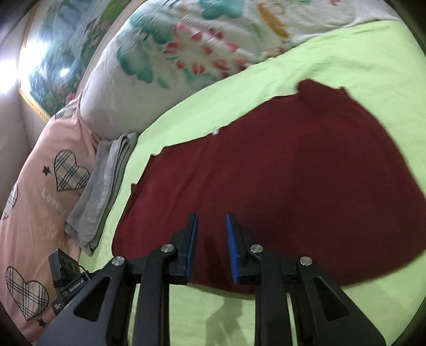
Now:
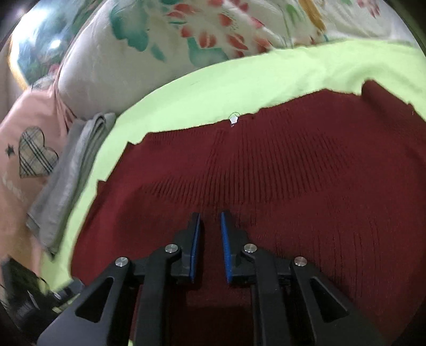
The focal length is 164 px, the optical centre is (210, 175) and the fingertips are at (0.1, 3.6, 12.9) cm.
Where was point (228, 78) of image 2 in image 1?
[216, 98]
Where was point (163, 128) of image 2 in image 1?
[174, 142]
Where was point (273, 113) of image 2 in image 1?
[240, 123]
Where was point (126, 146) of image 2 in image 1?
[149, 158]
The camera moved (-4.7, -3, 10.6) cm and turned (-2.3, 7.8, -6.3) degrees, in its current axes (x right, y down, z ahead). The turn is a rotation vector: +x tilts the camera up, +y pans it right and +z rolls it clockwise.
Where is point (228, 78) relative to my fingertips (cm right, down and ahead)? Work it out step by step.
Same point in image 1: (216, 98)
Lens distortion: too large to triangulate
Depth by eye ≈ 25.7 cm
Right of the camera ≈ 3.2 cm
Down from the camera ≈ -17.5 cm
Offset = (right, down, depth) - fingertips = (3.2, -17.5, 25.7) - (0.1, 3.6, 12.9) = (3.1, -21.1, 12.8) cm
Between the fingers? no
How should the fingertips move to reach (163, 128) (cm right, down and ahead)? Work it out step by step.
Same point in image 1: (174, 142)
Lens distortion: small
Without the rotation = (174, 142) rotated by (2.3, -7.8, 6.3) degrees = (154, 128)
Disparity in x = 154 - 163 = -9 px, too small to triangulate
Depth by eye ≈ 26.2 cm
Right of the camera ≈ -7.9 cm
Down from the camera ≈ -8.0 cm
Offset = (right, down, depth) - fingertips = (-7.9, -8.0, 26.2) - (0.1, 3.6, 12.9) = (-8.0, -11.6, 13.3) cm
Between the fingers? no
